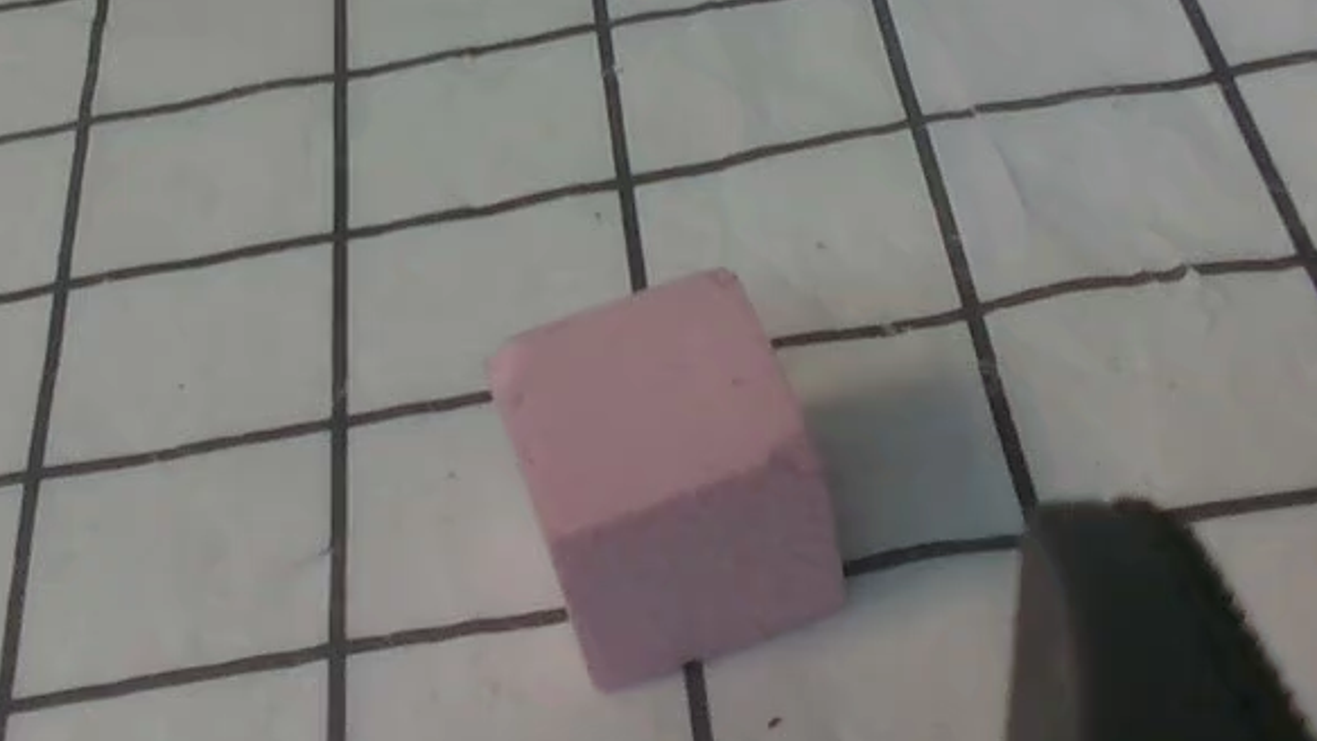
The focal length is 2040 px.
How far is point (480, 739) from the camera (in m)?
0.27
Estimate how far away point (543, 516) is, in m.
0.25
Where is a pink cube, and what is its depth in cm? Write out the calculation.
Pixel: (635, 389)
Endpoints: (613, 304), (732, 650)
Size in pixels = √((732 - 613)² + (650 - 304)²) = 366 px
Actual size ≈ 4.7 cm
Distance from the camera = focal length × actual size / size in pixels = 2040 × 4.7 / 366 = 26.2 cm
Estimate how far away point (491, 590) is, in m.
0.28
